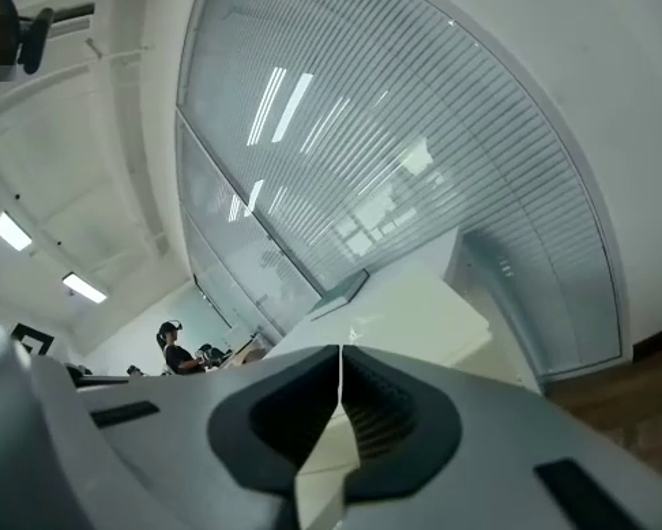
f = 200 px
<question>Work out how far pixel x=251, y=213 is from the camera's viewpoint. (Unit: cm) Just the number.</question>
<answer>102.9</answer>
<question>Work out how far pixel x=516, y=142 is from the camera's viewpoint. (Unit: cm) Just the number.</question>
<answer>28.1</answer>
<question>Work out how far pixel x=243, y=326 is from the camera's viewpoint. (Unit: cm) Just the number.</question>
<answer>236.4</answer>
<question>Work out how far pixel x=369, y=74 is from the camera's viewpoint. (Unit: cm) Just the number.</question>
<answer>37.5</answer>
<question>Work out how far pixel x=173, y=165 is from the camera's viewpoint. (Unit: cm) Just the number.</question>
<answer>145.1</answer>
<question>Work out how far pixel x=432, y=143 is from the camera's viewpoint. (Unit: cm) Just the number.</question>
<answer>39.6</answer>
